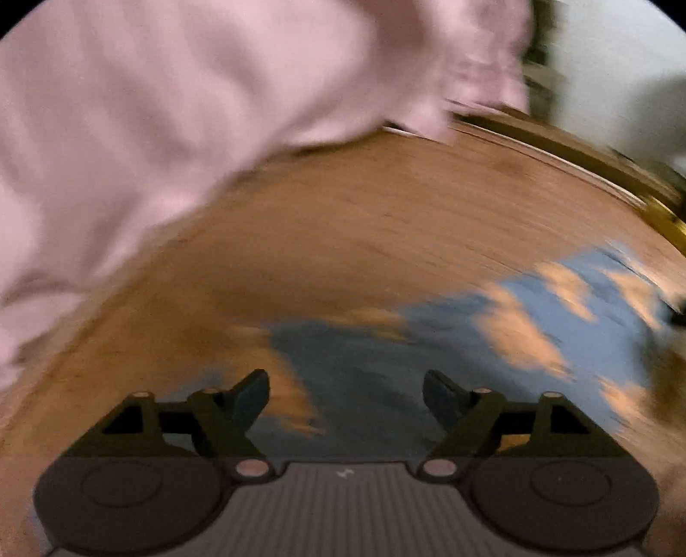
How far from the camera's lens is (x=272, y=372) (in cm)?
22.6

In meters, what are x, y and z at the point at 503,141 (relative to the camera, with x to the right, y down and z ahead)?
(0.303, -0.266, 0.512)

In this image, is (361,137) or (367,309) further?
(361,137)

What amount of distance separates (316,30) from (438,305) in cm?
36.4

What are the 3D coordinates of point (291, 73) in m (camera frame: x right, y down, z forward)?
(-0.065, -0.259, 0.337)

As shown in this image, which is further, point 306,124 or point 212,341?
point 306,124

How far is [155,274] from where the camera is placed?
0.313 metres

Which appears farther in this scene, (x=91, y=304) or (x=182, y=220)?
(x=182, y=220)

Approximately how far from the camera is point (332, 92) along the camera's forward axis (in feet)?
1.281

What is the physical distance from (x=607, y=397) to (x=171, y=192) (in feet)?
1.695

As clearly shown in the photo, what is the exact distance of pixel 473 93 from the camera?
0.533 meters

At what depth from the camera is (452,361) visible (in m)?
0.226

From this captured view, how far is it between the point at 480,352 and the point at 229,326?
0.212 m

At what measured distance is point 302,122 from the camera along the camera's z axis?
0.404 m

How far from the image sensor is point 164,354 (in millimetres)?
247

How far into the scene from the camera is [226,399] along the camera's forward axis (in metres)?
0.103

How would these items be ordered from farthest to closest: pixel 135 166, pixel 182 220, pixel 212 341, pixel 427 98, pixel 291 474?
pixel 427 98
pixel 182 220
pixel 135 166
pixel 212 341
pixel 291 474

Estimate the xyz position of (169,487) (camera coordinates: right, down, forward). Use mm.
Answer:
(-33, 39, 44)

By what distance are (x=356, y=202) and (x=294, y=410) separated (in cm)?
25.5

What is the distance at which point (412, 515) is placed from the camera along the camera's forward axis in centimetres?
4.0

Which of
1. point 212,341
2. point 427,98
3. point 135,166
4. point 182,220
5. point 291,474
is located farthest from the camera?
point 427,98

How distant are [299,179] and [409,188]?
0.484 feet

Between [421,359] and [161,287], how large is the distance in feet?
0.882
